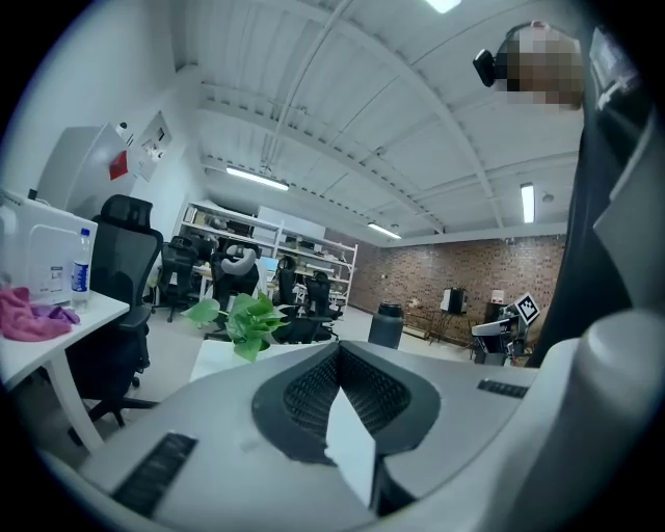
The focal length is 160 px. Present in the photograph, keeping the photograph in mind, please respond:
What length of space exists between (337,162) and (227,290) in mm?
2310

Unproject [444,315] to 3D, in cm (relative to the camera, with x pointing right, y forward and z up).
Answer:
(270.7, 332.7, -126.4)

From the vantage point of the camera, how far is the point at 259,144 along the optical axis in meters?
2.179

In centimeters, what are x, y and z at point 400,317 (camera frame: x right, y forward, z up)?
(28.8, 63.8, -23.3)

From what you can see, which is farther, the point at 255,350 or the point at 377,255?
the point at 377,255

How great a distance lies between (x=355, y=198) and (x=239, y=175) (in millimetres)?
2522

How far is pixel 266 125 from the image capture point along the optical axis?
1.587 metres

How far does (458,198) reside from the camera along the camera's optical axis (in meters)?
2.516

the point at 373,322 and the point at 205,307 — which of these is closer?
the point at 205,307

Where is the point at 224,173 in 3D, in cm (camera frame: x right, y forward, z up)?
(-263.3, 299.9, 219.9)

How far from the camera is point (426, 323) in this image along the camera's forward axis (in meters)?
3.595

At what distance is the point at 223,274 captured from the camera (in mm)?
1332

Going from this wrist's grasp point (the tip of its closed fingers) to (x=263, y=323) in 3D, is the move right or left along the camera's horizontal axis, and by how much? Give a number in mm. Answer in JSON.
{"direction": "left", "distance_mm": 166}

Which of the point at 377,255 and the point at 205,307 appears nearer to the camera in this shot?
the point at 205,307

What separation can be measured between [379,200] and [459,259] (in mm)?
2591

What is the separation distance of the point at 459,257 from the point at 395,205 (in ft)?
7.185

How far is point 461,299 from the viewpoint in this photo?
2.515m

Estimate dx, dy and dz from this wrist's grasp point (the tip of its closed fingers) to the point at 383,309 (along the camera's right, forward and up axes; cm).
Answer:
(20.5, 53.9, -14.1)

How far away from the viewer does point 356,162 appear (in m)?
2.337

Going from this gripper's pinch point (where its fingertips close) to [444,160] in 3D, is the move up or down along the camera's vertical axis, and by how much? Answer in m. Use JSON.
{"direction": "up", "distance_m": 1.598}

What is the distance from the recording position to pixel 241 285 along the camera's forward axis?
1.378 meters

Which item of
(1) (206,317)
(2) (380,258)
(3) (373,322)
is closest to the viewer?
(1) (206,317)

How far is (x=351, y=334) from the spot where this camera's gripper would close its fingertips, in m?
3.177

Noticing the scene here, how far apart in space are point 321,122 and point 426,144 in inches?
57.11

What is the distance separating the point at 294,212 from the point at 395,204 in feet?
8.296

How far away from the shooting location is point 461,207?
273.1 cm

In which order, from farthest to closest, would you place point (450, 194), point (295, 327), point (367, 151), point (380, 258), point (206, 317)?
point (380, 258) > point (450, 194) > point (367, 151) > point (295, 327) > point (206, 317)
